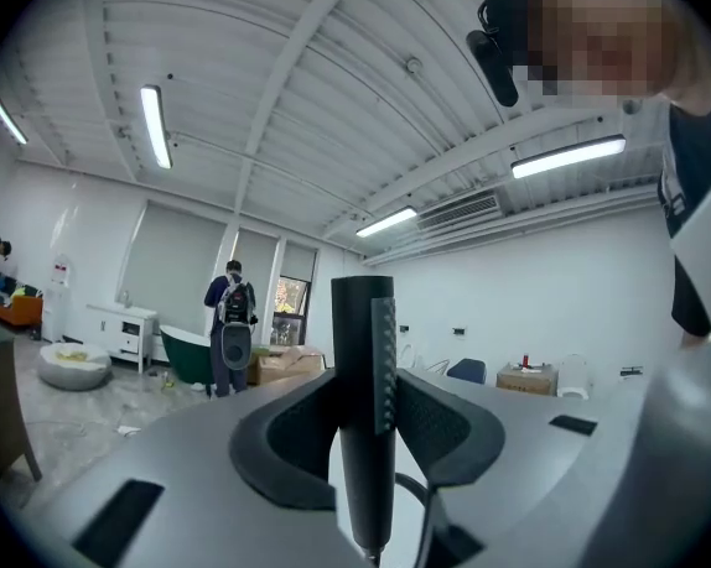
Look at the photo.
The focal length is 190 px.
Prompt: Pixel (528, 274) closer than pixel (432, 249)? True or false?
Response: True.

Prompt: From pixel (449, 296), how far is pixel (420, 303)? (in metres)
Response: 0.60m.

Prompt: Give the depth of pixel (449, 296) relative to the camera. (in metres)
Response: 3.02m.

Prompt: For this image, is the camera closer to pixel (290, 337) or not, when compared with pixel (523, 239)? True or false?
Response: False.

